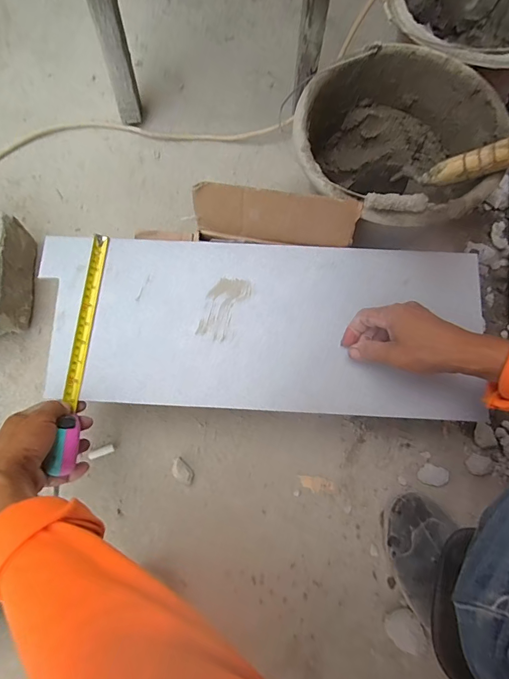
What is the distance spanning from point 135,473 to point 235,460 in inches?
5.81

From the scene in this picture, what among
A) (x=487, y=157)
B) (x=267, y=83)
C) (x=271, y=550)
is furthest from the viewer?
(x=267, y=83)

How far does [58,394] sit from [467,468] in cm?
58.8

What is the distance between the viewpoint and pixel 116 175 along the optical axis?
72.0 centimetres

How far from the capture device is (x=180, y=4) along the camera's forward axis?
858mm

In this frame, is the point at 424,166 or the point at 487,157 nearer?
the point at 487,157

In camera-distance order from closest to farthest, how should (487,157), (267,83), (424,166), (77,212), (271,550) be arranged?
(487,157) < (271,550) < (424,166) < (77,212) < (267,83)

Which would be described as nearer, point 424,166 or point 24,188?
point 424,166

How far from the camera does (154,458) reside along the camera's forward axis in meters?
0.56

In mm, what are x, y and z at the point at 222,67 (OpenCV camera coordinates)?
(-67, -579, 804)

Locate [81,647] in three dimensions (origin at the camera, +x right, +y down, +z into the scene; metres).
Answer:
(-0.108, 0.192, 0.236)

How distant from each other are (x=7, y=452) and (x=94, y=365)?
15.3cm

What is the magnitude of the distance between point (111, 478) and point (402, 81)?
2.391 ft

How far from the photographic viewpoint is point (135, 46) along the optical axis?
827mm

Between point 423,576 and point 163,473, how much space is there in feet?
1.23

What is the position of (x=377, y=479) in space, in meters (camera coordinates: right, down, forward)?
(0.181, 0.207, 0.559)

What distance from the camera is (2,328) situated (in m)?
0.55

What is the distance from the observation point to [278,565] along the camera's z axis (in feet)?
1.73

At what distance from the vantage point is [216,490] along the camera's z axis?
55.5 cm

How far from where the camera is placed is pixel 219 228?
20.85 inches

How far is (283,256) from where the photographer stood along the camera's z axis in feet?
1.70

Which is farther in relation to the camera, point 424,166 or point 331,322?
point 424,166

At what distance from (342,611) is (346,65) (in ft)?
2.48
